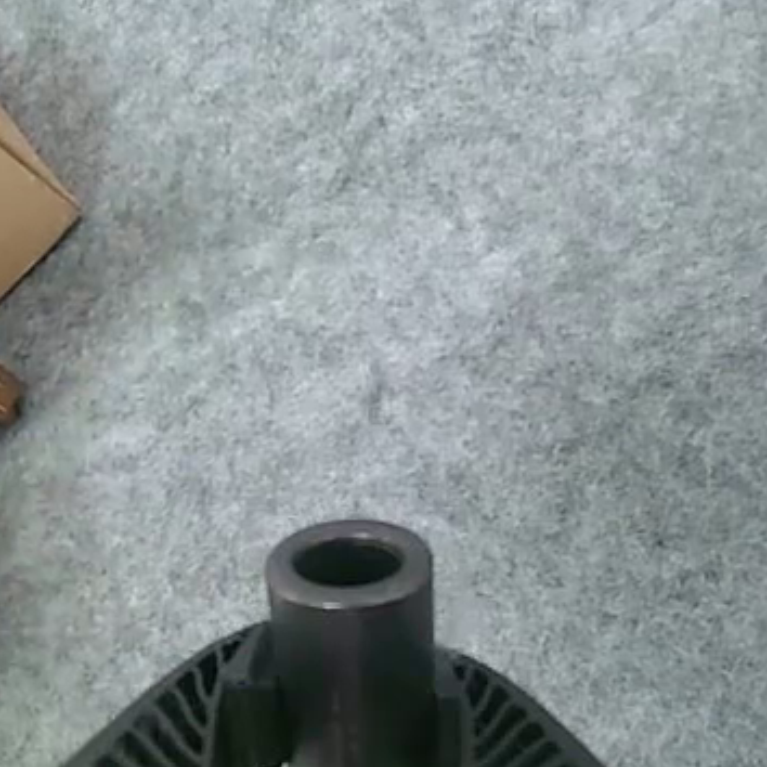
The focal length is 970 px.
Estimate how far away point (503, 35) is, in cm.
26.8
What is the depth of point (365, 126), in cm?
27.6
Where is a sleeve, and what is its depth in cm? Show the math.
Pixel: (349, 631)
Opposite edges: (285, 686), (435, 679)
Apparent size = √((435 − 285)² + (686 − 679)²) = 150 px
True size ≈ 1.8 cm
Distance = focal length × true size ÷ apparent size = 970 × 1.8 ÷ 150 = 11.6 cm
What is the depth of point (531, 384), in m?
0.237
